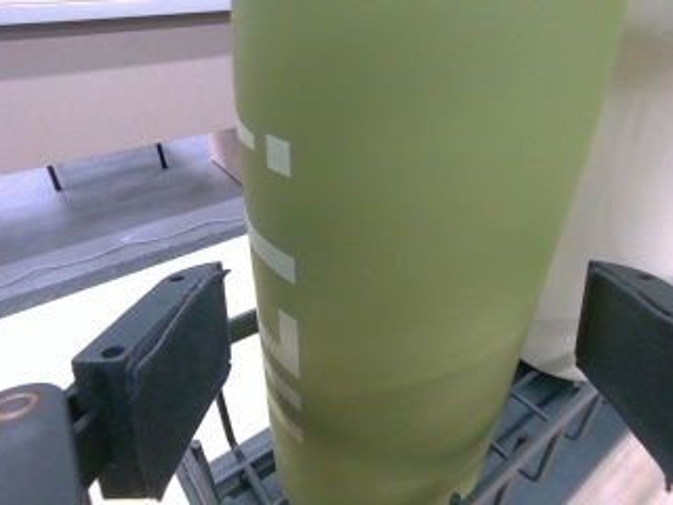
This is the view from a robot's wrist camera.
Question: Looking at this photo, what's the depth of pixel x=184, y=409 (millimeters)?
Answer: Roughly 82 mm.

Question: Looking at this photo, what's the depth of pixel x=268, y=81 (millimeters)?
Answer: Roughly 72 mm.

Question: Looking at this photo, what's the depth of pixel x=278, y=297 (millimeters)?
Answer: Roughly 95 mm.

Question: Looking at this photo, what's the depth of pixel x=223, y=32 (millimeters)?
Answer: Roughly 1386 mm.

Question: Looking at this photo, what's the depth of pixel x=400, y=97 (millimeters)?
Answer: Roughly 63 mm.

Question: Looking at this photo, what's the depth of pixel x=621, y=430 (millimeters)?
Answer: Roughly 213 mm.

